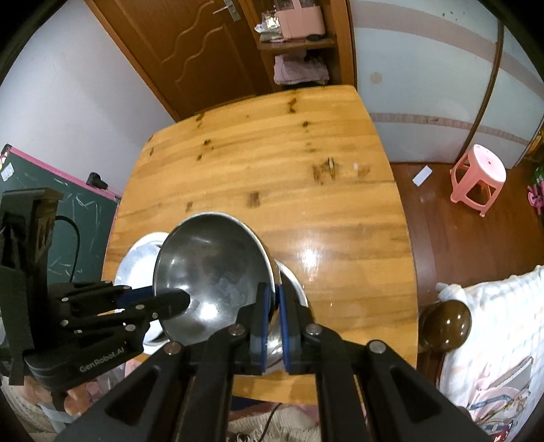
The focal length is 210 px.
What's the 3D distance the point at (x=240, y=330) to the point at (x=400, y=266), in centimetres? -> 23.8 cm.
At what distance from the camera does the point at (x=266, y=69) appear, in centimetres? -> 103.4 cm.
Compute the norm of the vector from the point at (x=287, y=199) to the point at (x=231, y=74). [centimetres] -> 129.9 cm.
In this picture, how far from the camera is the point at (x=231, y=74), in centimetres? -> 107.5 cm.
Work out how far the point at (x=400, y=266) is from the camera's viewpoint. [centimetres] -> 23.4 cm.
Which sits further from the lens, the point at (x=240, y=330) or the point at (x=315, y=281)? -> The point at (x=315, y=281).
